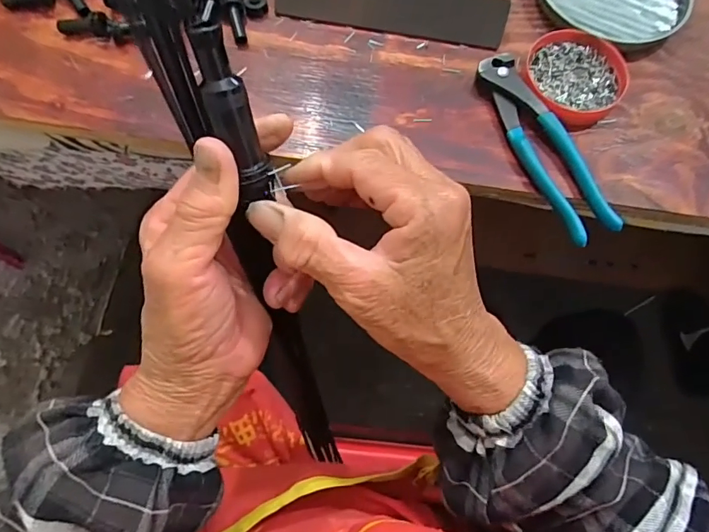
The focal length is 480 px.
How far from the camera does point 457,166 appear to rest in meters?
0.36

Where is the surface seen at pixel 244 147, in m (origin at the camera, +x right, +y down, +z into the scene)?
(-0.047, -0.051, 0.211)

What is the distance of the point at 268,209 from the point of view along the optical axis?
0.691ft

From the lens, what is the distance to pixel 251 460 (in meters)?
0.46

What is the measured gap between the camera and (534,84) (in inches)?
14.71

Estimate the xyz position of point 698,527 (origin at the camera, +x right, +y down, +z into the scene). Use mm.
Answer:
(167, 127, 221)

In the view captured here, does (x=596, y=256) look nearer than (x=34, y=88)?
No

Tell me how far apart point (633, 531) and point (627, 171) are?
0.833 feet

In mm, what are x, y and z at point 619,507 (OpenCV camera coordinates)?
(128, 116, 223)

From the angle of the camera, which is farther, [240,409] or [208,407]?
[240,409]

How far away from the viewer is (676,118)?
1.235 ft

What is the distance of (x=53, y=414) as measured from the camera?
242 millimetres

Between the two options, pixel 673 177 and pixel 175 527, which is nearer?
pixel 175 527

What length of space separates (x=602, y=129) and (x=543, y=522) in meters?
0.29

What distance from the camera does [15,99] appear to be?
1.264 feet

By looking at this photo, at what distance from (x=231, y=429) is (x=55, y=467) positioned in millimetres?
255

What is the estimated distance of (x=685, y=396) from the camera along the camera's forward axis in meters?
1.07

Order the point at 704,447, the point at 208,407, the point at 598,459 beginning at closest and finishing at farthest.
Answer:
the point at 598,459
the point at 208,407
the point at 704,447

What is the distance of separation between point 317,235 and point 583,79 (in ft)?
1.00

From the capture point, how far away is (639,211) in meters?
0.35

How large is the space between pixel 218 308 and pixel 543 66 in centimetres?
32.8

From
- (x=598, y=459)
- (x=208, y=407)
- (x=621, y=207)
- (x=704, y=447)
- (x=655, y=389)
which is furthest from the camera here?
(x=655, y=389)

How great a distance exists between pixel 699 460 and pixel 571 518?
1.16 metres
